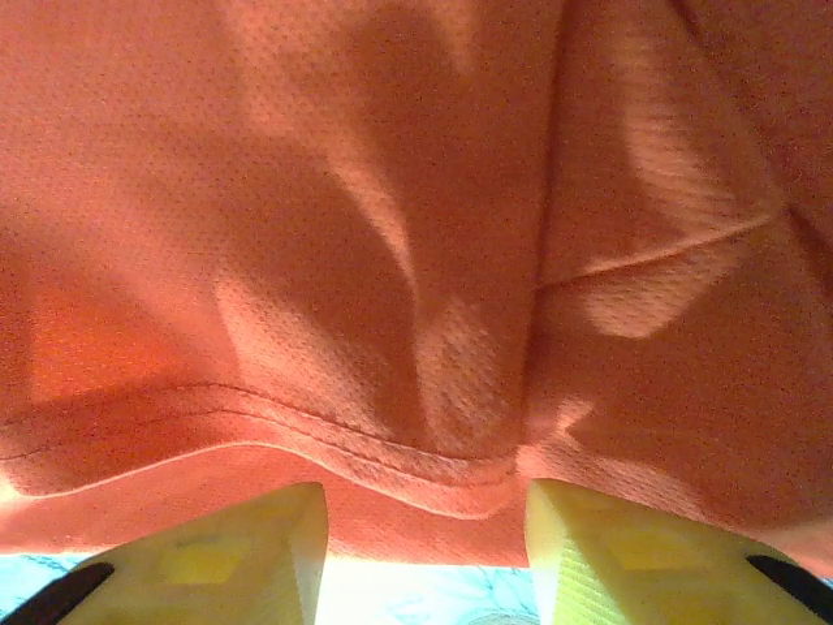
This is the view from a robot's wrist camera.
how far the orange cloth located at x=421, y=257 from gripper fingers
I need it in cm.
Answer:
Right now, the orange cloth located at x=421, y=257 is 5 centimetres from the gripper tips.
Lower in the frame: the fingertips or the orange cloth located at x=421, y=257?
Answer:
In the frame, the fingertips appear lower than the orange cloth located at x=421, y=257.
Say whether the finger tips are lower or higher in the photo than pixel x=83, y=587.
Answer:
In the photo, the finger tips appear higher than pixel x=83, y=587.
